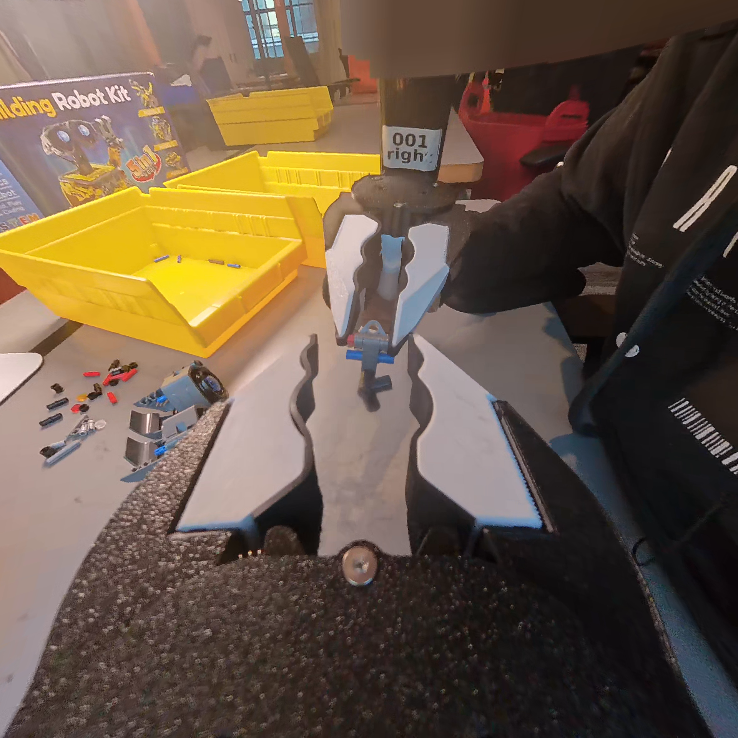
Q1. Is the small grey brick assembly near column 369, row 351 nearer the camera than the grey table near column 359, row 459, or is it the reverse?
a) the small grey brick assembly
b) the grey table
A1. a)

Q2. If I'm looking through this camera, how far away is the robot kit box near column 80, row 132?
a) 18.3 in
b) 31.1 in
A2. a)

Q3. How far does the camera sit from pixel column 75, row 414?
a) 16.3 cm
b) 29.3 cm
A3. b)

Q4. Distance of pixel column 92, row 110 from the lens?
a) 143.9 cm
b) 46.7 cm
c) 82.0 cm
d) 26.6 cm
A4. b)

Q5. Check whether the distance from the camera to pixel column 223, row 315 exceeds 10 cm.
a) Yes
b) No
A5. a)

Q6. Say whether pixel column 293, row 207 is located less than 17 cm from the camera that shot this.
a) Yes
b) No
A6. b)

